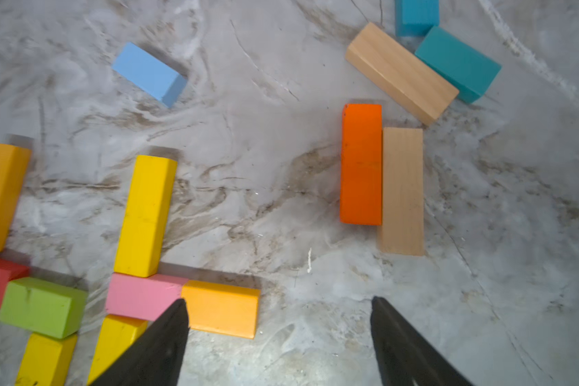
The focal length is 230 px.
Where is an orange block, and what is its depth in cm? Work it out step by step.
Location: (360, 164)
Edges: (360, 224), (362, 104)
Size in the image = sqrt((362 - 360)**2 + (224 - 104)**2) = 120 px
True size ~ 8.9 cm
Depth = focal length * true size / size in the image = 230 * 8.9 / 120 = 17.1 cm
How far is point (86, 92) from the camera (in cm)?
22.3
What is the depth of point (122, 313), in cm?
17.8
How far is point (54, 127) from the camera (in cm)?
22.1
